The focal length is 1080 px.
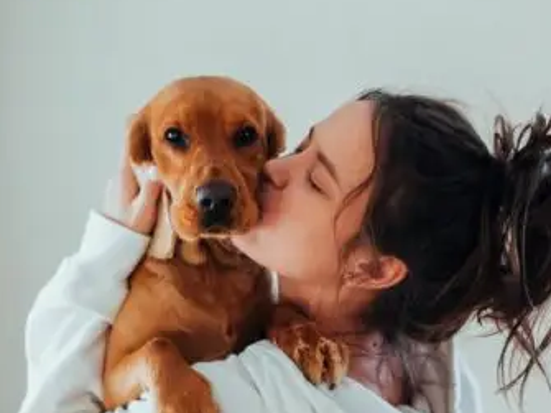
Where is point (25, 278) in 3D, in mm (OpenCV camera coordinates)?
(-592, 171, 2562)

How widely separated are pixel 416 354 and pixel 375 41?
1252mm

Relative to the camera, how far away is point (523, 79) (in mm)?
2226

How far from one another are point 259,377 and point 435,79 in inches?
52.6

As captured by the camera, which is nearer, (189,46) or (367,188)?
(367,188)

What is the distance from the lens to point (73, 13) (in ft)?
8.23

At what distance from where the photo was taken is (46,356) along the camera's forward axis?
1139 millimetres

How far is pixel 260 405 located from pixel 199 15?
5.03 feet

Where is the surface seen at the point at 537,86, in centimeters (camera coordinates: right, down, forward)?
(53, -24, 222)

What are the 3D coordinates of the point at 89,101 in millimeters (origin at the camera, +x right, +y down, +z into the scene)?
(-423, -239, 2478)

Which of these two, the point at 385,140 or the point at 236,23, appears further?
the point at 236,23

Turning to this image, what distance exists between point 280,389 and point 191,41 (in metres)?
1.51

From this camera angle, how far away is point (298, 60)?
7.68ft

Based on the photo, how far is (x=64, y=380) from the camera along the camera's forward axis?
111cm

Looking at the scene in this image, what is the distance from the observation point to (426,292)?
43.4 inches

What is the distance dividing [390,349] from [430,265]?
111 mm

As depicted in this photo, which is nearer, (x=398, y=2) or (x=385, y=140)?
(x=385, y=140)

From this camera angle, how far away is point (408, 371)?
1.17 m

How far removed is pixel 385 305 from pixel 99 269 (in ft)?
1.00

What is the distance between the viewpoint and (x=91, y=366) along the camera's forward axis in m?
1.13

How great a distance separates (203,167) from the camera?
110cm
